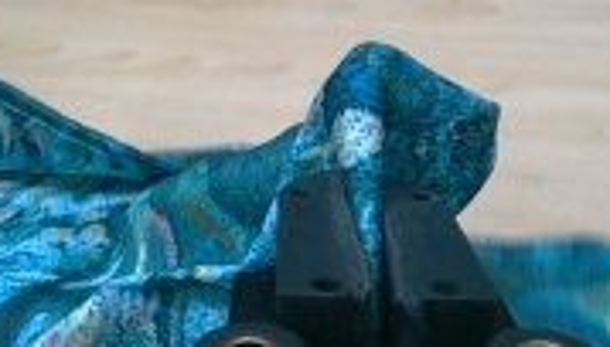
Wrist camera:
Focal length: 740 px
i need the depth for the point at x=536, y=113 The depth is 11 in.
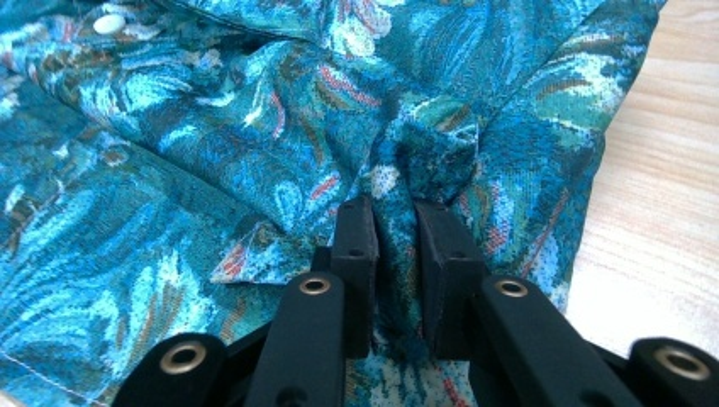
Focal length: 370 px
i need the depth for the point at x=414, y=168 The depth is 4 in.
